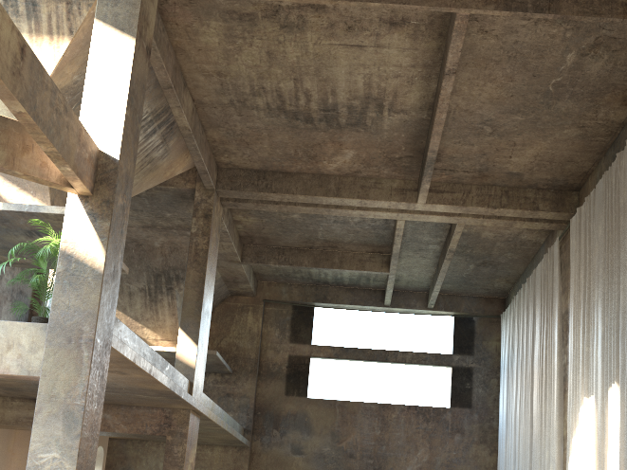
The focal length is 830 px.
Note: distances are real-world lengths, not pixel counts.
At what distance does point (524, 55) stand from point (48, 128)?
25.7 feet

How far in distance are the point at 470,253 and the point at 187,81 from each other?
1064 centimetres

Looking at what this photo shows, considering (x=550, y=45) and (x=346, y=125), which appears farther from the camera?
(x=346, y=125)

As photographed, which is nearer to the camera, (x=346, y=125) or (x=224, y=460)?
(x=346, y=125)

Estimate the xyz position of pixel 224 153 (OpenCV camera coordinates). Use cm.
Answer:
(-191, -174, 1851)

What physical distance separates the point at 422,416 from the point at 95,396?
17.5 meters

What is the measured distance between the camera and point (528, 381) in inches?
846

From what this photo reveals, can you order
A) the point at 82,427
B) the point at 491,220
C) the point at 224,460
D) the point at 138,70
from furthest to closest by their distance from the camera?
the point at 224,460, the point at 491,220, the point at 138,70, the point at 82,427

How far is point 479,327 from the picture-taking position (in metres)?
27.4

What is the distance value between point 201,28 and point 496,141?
6.26m

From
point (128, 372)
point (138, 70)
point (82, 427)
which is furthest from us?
point (128, 372)

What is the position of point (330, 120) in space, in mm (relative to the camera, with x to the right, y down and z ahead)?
(344, -2196, 16633)

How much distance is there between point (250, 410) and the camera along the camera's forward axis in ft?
86.8

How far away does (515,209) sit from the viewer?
18.6 meters

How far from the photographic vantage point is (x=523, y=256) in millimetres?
23213

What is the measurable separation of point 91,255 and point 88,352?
1.28 metres

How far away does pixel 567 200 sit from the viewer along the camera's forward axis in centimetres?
1865

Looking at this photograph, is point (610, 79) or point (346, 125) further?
point (346, 125)

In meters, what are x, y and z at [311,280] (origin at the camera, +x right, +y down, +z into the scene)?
(-0.06, 1.51, 27.32)

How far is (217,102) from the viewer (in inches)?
645

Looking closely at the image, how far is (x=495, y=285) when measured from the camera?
2609 centimetres

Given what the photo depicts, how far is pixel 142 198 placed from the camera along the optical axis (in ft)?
65.6

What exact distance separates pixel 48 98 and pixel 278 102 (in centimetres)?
697
